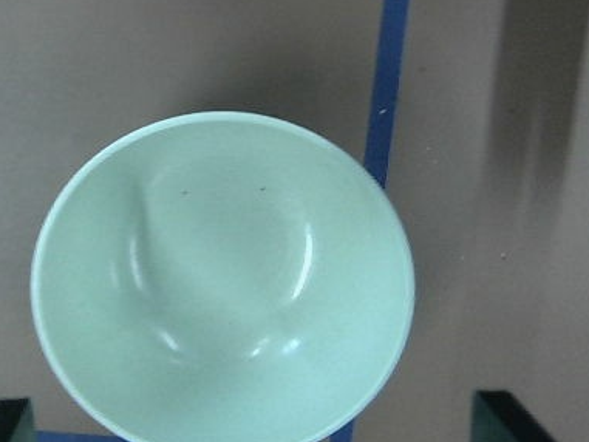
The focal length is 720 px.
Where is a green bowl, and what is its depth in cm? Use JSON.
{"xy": [224, 282], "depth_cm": 30.7}
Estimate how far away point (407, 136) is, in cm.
28.7
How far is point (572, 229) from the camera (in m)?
0.29
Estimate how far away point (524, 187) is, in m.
0.29
